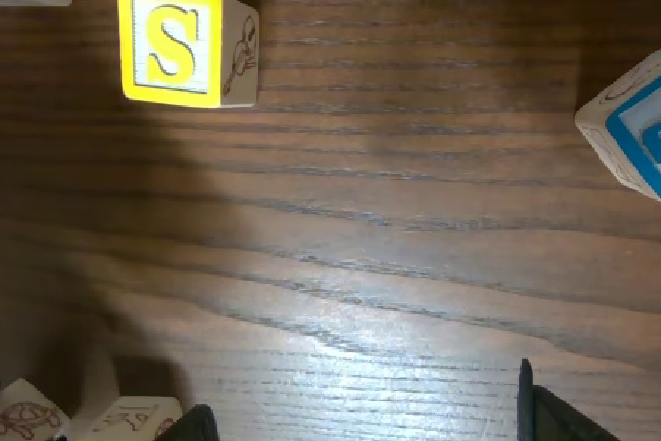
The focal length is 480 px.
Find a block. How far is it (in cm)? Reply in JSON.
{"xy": [189, 38], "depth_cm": 12.7}
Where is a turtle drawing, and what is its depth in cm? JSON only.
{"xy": [27, 416], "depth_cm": 20.5}
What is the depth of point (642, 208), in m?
0.15
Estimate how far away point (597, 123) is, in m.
0.12
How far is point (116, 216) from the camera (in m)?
0.18
